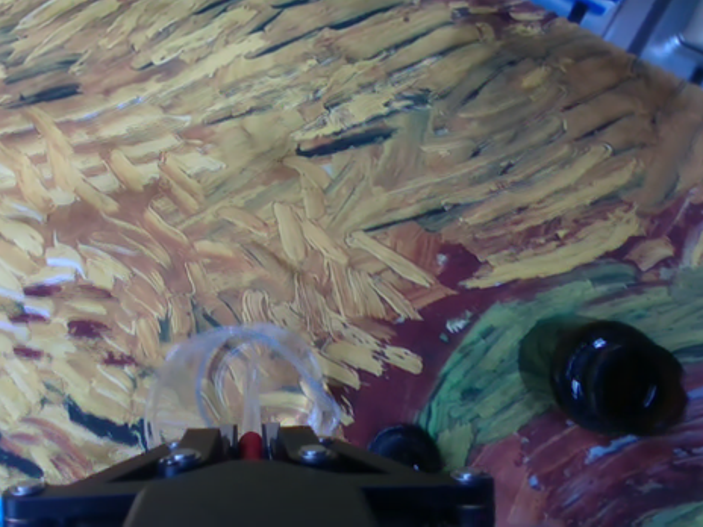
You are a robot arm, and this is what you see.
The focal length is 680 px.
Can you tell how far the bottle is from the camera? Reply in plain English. About 31.1 cm.
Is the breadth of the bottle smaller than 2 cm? No
